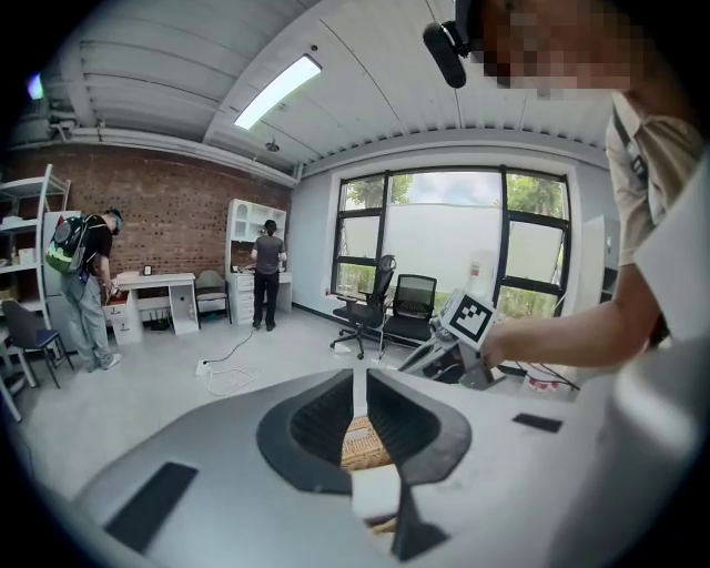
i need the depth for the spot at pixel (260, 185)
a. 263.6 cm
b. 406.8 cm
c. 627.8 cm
a
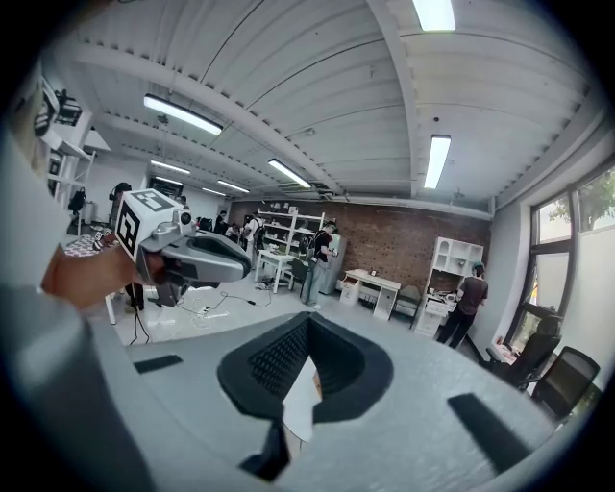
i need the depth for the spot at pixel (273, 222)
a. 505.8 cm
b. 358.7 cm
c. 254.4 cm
a
